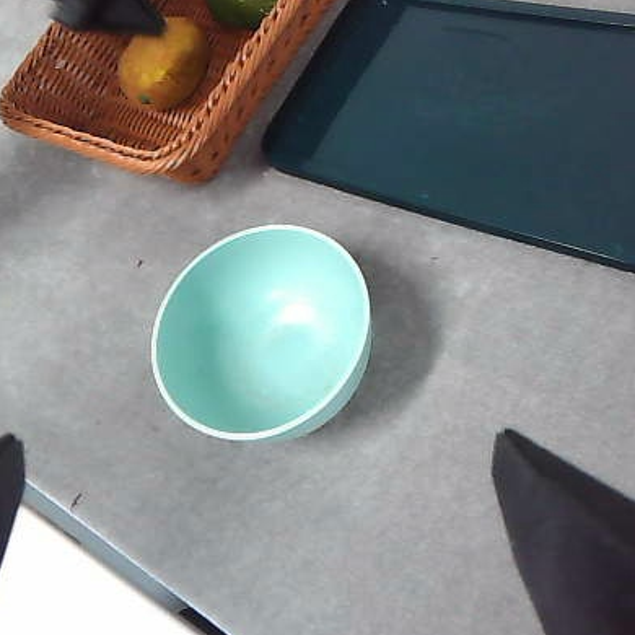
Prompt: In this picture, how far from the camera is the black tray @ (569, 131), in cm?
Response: About 42.1 cm.

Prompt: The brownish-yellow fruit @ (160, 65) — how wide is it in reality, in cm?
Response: About 7.2 cm.

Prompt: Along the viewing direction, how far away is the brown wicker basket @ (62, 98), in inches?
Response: About 22.4 in.

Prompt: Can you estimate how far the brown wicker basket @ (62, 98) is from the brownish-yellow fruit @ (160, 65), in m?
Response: About 0.098 m.

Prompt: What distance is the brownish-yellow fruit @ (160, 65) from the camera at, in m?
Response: About 0.515 m.

